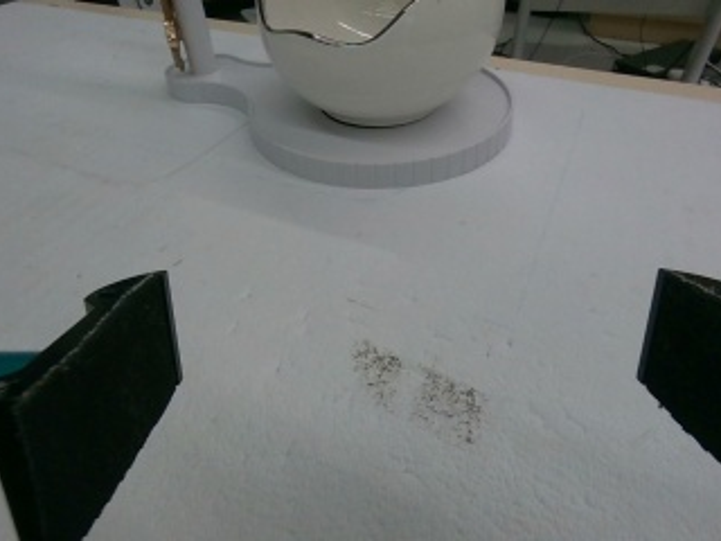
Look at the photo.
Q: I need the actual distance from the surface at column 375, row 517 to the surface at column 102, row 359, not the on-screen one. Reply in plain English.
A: The distance from the surface at column 375, row 517 to the surface at column 102, row 359 is 0.103 m.
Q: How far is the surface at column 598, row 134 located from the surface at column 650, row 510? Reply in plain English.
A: The actual distance between the surface at column 598, row 134 and the surface at column 650, row 510 is close to 0.230 m.
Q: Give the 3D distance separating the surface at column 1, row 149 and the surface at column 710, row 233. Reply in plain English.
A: The surface at column 1, row 149 and the surface at column 710, row 233 are 0.409 m apart.
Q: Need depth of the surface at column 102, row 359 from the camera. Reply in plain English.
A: The surface at column 102, row 359 has a depth from the camera of 0.068 m.
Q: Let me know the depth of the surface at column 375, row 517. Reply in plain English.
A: Seen from the camera, the surface at column 375, row 517 lies at a depth of 0.142 m.
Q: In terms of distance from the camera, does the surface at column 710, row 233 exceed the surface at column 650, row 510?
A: yes
